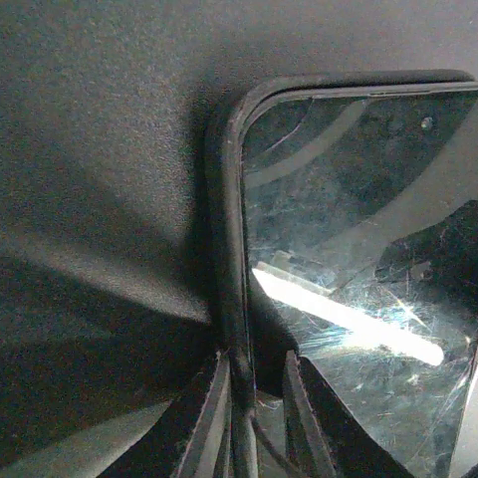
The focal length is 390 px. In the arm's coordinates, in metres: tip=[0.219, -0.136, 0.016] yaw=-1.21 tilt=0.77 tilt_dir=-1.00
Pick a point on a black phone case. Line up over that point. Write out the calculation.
Black phone case: at (224, 229)
Spot straight below the gripper: (232, 360)
Error right in the image ≈ -0.007 m
Error up in the image ≈ 0.039 m
Image right, in the arm's axes = (cos(yaw), sin(yaw)) = (cos(-1.21), sin(-1.21)) = (0.353, -0.936)
Image up, in the arm's axes = (-sin(yaw), cos(yaw)) = (0.936, 0.353)
Move = error right × image right + error up × image up = -0.007 × (0.353, -0.936) + 0.039 × (0.936, 0.353) = (0.034, 0.020) m
New position = tip + move = (0.219, -0.136) + (0.034, 0.020) = (0.253, -0.116) m
Distance to move = √(0.034² + 0.020²) = 0.039 m
Already lined up (within 0.02 m)? 0.039 ≥ 0.02, so no
